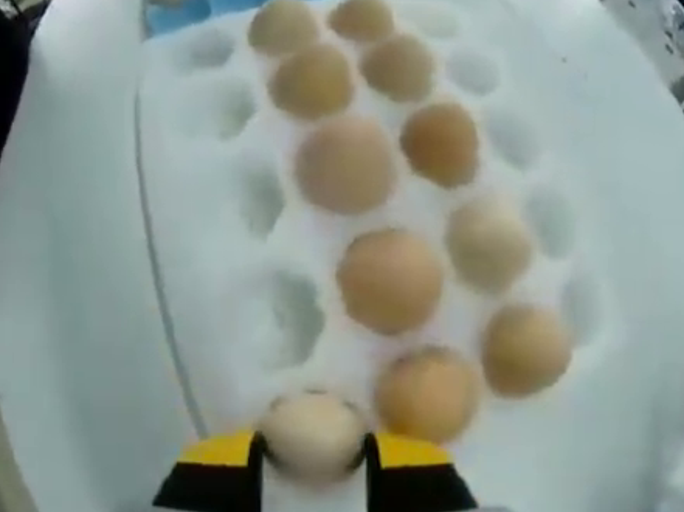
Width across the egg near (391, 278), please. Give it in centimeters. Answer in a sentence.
To grasp the egg near (391, 278), the gripper must open about 4.1 cm.
